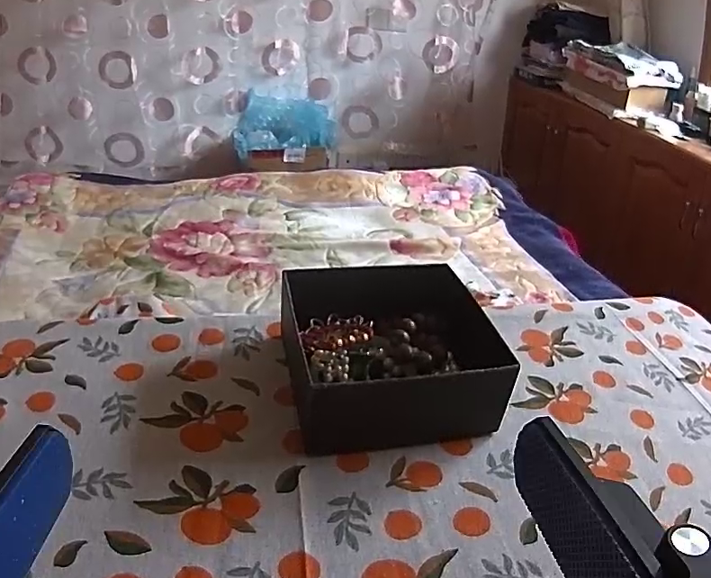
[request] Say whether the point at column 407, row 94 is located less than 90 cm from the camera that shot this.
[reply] No.
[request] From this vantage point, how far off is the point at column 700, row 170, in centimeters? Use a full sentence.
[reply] From where the picture was taken, the point at column 700, row 170 is about 132.4 cm away.
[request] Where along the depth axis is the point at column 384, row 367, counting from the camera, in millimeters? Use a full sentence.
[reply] In camera coordinates, the point at column 384, row 367 has a depth of 372 mm.
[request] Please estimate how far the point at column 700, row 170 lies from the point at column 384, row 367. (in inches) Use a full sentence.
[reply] The straight-line distance between the point at column 700, row 170 and the point at column 384, row 367 is 55.4 in.
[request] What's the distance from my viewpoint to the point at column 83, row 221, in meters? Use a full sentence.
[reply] The point at column 83, row 221 appears at a camera distance of 1.201 m.
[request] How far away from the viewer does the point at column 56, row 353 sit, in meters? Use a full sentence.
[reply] The range from the camera to the point at column 56, row 353 is 0.368 m.
